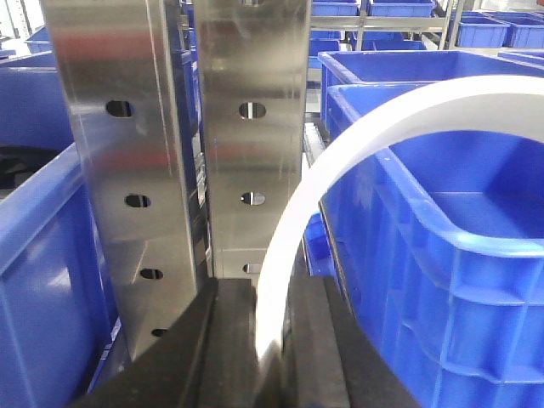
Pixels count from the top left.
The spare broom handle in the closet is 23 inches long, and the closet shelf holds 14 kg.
closer to camera: the white curved strip near (441, 104) or the blue bin near (400, 323)?
Answer:
white curved strip
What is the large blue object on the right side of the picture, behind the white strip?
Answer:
A blue plastic bin
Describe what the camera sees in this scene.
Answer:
A dark gripper at the bottom of the view is at the end of a white curved strip that sweeps up to the right. Behind it stand two upright metal panels with oval holes, with large blue plastic bins on both sides. More blue bins can be seen in the background.
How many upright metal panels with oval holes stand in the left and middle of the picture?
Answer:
Two
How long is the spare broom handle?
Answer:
23 inches
